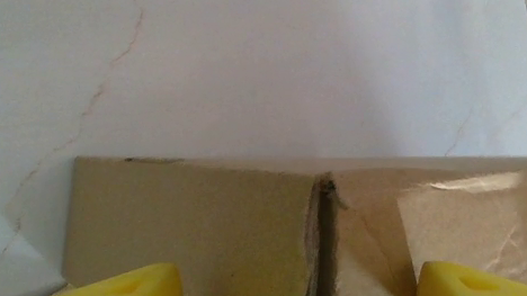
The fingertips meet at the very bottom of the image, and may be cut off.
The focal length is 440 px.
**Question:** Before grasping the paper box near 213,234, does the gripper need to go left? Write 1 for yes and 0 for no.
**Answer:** 1

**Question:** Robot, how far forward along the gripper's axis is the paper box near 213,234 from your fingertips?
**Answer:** 13 mm

